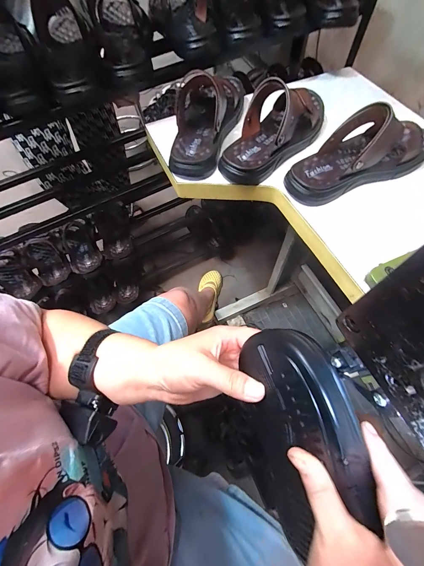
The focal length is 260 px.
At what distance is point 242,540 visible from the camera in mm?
424

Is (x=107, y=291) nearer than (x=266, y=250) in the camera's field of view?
Yes

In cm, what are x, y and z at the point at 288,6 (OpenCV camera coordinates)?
(16.2, -58.7, 54.6)

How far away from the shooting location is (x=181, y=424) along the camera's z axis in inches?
37.27

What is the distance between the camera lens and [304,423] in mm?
179

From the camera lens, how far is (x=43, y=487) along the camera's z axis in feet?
0.687

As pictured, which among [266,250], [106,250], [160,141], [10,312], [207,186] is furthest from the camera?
[266,250]

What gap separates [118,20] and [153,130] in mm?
258

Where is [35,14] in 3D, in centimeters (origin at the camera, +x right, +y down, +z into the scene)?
(-32.1, -48.9, 46.8)

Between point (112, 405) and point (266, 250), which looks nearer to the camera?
point (112, 405)

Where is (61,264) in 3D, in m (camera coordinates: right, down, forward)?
(-0.478, -0.058, 0.816)

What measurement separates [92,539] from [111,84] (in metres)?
0.631

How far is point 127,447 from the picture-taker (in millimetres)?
388

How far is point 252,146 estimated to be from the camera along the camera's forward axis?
0.479m

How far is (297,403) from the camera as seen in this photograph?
0.586ft

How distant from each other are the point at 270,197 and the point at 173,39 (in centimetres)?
40.7

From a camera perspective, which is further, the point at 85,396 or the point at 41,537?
the point at 85,396

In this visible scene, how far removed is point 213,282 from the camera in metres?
1.140

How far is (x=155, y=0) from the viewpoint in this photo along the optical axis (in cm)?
56.7

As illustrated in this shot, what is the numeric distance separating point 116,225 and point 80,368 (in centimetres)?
71.6

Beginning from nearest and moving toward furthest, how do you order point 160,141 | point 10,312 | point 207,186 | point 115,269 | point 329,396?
point 329,396 < point 10,312 < point 207,186 < point 160,141 < point 115,269

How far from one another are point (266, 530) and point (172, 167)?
66.6 centimetres

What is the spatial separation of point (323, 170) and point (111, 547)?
558mm
